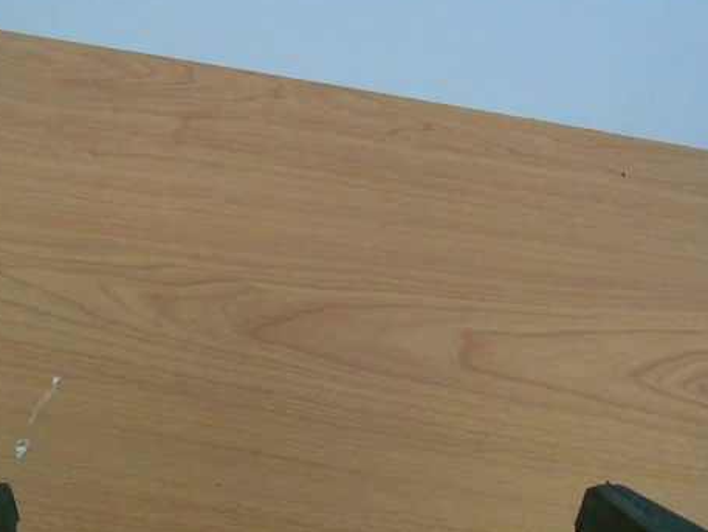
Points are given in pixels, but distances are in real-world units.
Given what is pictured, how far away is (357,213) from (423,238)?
0.133 feet

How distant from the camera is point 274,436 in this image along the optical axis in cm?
26.3

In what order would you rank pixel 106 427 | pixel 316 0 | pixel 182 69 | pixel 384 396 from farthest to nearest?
1. pixel 182 69
2. pixel 316 0
3. pixel 384 396
4. pixel 106 427

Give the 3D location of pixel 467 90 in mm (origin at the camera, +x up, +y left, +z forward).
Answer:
(118, -76, 429)

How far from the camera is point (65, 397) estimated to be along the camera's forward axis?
255 mm

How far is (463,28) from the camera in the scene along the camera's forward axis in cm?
39.7

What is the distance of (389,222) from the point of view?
35.6cm

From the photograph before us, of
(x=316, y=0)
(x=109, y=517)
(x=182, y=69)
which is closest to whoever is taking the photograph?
(x=109, y=517)

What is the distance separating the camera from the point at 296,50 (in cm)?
41.1

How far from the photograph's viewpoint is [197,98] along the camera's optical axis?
394mm

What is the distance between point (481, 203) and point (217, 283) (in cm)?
17.0

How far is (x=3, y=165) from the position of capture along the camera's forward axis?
1.084ft

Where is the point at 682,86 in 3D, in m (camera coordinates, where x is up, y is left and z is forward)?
(0.116, -0.212, 0.421)

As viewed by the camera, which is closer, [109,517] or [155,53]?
[109,517]

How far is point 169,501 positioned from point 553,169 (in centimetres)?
31.2

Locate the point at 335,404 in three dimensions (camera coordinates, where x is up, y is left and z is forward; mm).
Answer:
(-64, 9, 279)

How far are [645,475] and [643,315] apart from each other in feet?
0.313

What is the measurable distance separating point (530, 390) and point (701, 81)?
0.251 m

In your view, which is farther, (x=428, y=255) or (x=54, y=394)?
(x=428, y=255)

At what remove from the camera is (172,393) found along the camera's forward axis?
0.266 meters

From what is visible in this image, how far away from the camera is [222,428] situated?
261mm

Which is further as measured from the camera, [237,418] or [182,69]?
[182,69]

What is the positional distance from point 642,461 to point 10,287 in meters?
0.316
